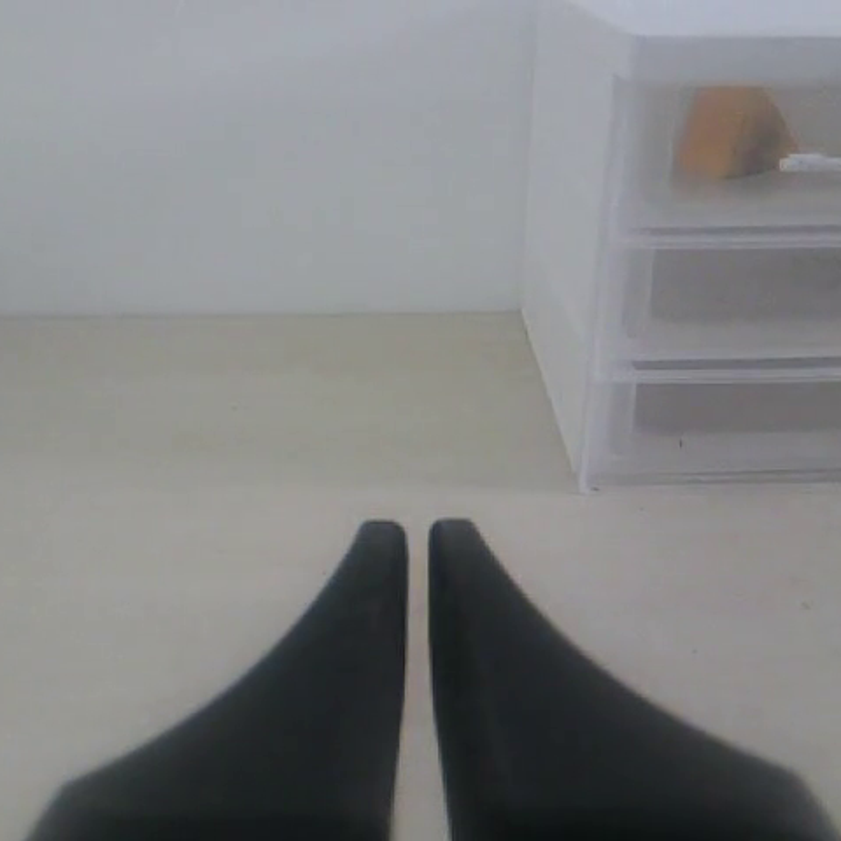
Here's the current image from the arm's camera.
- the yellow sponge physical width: 2.0 inches
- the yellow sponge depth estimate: 16.0 inches
